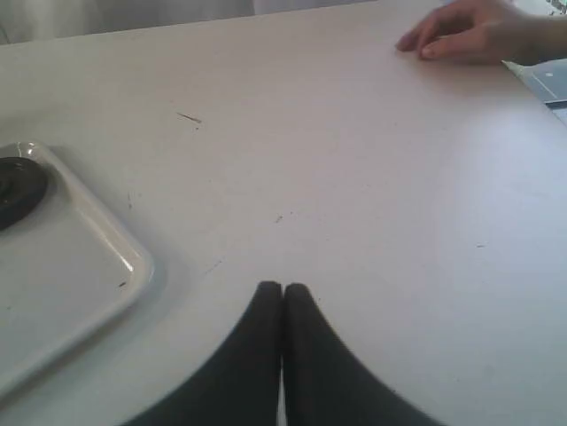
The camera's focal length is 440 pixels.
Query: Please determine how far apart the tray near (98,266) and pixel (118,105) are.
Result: 9in
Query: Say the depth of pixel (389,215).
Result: 12in
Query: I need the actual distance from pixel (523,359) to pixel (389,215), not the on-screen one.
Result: 5in
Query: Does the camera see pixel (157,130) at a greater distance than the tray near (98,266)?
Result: yes
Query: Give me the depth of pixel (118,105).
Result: 19in
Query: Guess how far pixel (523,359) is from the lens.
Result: 9in
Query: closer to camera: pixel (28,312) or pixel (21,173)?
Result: pixel (28,312)
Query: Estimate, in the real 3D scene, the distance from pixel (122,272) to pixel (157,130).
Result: 7in
